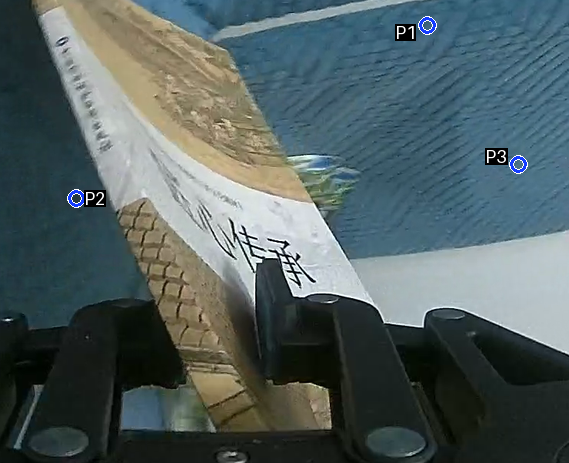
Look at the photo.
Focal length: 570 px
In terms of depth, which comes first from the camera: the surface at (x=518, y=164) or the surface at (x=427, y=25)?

the surface at (x=427, y=25)

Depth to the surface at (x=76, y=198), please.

0.270 m

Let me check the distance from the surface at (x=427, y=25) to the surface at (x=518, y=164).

0.210 m

